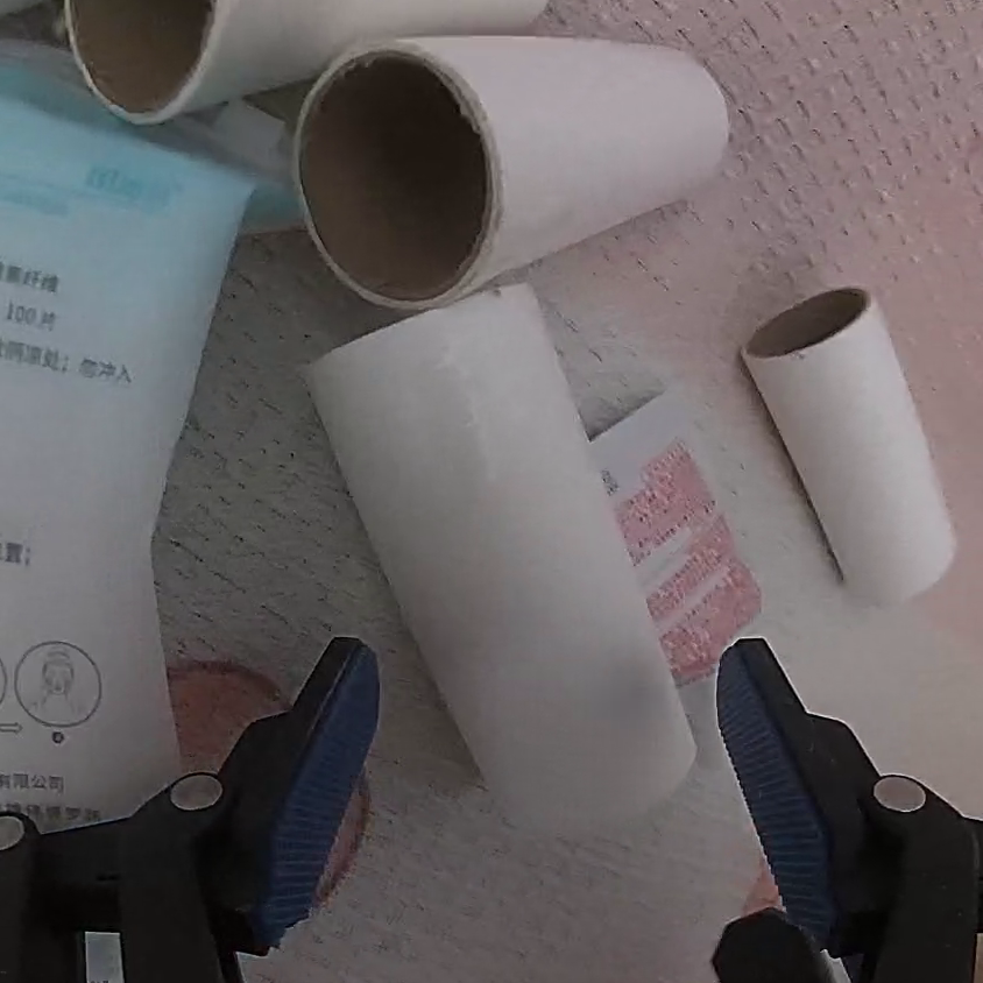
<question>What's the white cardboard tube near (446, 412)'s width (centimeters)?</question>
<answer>Best guess: 4.0 centimeters.</answer>
